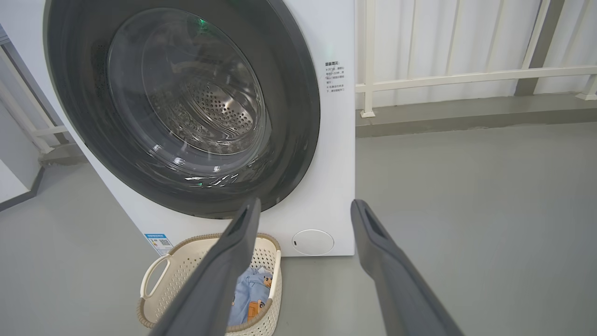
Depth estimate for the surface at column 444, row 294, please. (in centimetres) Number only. 49.7
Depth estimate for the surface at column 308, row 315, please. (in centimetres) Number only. 50.8
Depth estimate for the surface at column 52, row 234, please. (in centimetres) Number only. 87.9
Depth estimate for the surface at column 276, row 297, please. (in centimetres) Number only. 44.1
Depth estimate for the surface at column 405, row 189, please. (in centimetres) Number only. 81.3
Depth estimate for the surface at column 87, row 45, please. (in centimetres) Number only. 35.5
